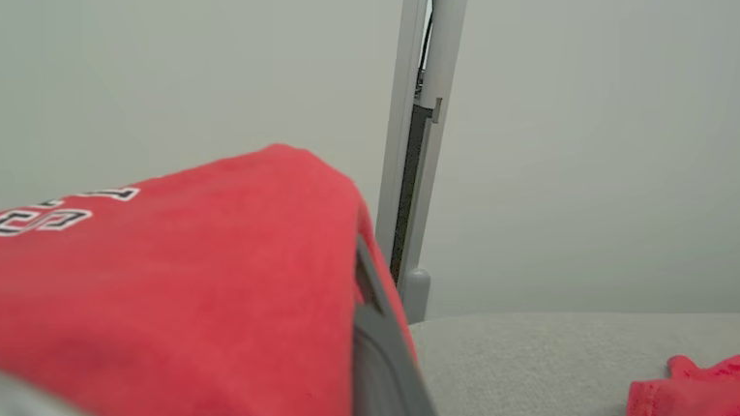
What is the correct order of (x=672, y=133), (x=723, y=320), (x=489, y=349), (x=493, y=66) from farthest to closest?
(x=672, y=133), (x=493, y=66), (x=723, y=320), (x=489, y=349)

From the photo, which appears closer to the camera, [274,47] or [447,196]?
[274,47]

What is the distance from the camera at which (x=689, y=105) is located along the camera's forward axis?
698 mm

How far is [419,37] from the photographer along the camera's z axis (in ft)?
1.947

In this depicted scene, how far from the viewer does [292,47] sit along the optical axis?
565mm

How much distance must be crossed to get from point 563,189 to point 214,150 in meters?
0.501

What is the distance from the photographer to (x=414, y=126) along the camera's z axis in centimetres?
64.4

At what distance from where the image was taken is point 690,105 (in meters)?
0.698

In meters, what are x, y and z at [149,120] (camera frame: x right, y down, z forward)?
(-0.272, -0.108, 0.561)

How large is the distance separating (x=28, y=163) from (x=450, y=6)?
55.4 cm

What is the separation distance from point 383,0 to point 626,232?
0.525 meters

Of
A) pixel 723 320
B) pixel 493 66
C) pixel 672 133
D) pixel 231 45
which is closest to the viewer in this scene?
pixel 723 320

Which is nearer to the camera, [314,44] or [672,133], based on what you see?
[314,44]

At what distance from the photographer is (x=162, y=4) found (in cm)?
51.5

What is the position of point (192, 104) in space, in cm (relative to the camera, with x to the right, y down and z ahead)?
(-21.8, -12.7, 56.5)

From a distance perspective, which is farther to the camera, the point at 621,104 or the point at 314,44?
the point at 621,104

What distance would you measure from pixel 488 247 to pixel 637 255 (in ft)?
0.871

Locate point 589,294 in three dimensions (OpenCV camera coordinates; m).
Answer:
(0.366, 0.146, 0.816)

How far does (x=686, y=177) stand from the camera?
0.751 m

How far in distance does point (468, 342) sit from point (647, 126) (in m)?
0.484

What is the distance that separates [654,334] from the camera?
0.436m

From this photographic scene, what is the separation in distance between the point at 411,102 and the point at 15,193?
1.708 ft

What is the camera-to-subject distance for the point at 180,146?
0.582 m
